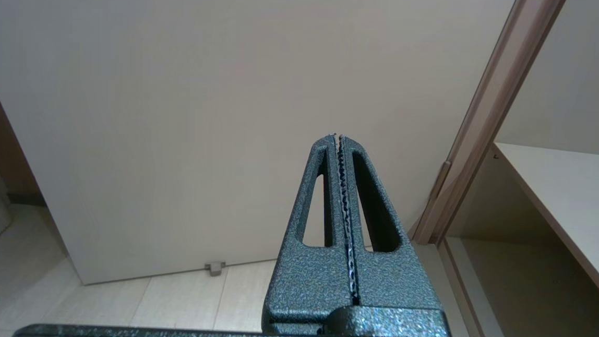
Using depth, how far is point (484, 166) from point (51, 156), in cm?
94.1 cm
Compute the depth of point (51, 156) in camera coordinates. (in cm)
62.2 cm
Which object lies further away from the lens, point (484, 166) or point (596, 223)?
point (484, 166)
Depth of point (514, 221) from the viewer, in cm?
94.1 cm
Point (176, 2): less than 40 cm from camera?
nope
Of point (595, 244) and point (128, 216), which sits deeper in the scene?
point (128, 216)
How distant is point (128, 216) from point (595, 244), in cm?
86.2 cm
